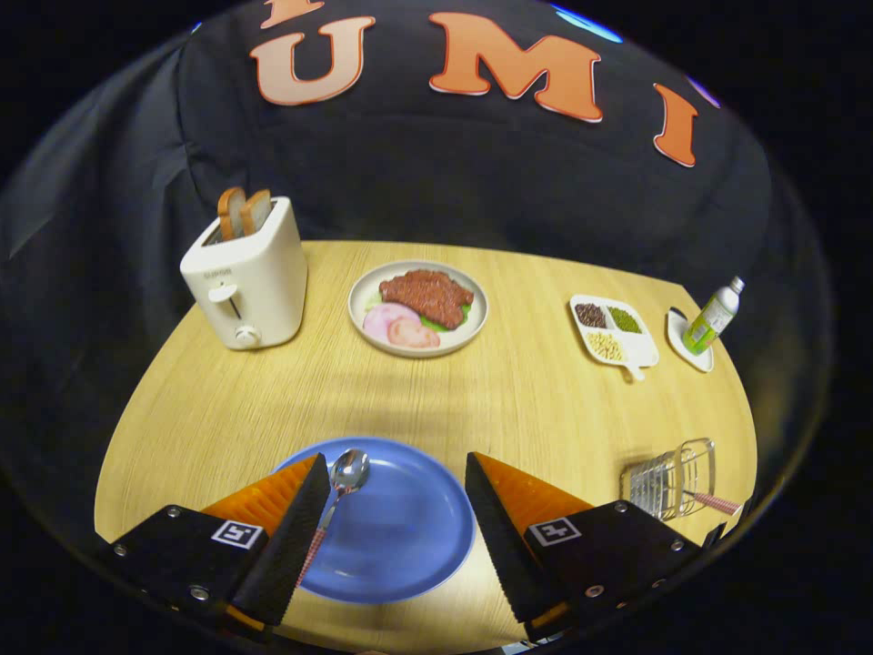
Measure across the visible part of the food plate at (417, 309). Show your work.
True size ~ 20.7 cm
Opposite edges: (348, 308), (487, 308)
Size in pixels = 487 - 348 = 139 px
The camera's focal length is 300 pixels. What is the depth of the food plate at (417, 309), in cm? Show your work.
Depth = focal length * true size / size in pixels = 300 * 20.7 / 139 = 44.7 cm
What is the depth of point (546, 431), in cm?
30.0
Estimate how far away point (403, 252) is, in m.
0.596
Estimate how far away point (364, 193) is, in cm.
60.9
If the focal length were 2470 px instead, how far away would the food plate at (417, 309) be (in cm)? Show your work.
Depth = focal length * true size / size in pixels = 2470 * 20.7 / 139 = 367.8 cm
